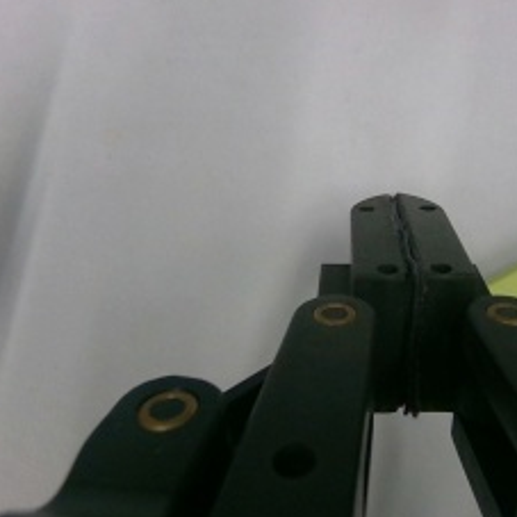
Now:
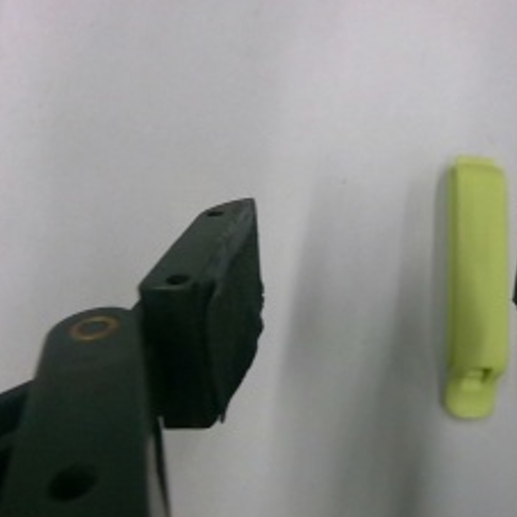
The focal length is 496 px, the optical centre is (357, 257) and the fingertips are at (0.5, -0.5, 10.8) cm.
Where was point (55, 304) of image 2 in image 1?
[118, 381]
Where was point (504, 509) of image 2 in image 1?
out of view
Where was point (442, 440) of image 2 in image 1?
out of view
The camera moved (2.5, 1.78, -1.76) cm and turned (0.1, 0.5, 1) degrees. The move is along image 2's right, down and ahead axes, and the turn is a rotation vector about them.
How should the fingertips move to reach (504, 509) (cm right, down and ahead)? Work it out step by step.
In image 1: out of view, so can't triangulate
Depth by eye ≈ 12.7 cm
Right of the camera = (x - centre x) · depth / focal length = (504 - 357) · 12.7 / 496 = 3.8 cm
Down from the camera = (y - centre y) · depth / focal length = (509 - 257) · 12.7 / 496 = 6.5 cm
Offset = (right, down, depth) - fingertips = (3.8, 6.5, 12.7) - (0.5, -0.5, 10.8) = (3.3, 7.0, 1.9) cm
Would the fingertips close on that exact spot? no
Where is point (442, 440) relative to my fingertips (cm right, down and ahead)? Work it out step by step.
In image 1: out of view, so can't triangulate
Depth by eye ≈ 12.8 cm
Right of the camera = (x - centre x) · depth / focal length = (442 - 357) · 12.8 / 496 = 2.2 cm
Down from the camera = (y - centre y) · depth / focal length = (440 - 257) · 12.8 / 496 = 4.7 cm
Offset = (right, down, depth) - fingertips = (2.2, 4.7, 12.8) - (0.5, -0.5, 10.8) = (1.7, 5.2, 2.0) cm
Would the fingertips close on that exact spot? no
